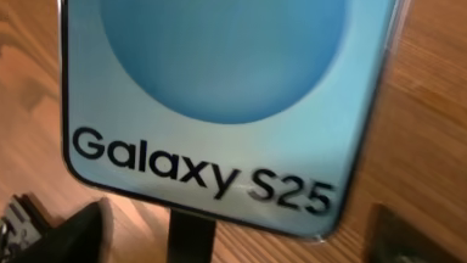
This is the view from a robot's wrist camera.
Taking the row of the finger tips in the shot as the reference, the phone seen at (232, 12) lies above it.
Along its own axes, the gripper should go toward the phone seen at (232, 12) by 0.0 in to the left and 1.9 in up.
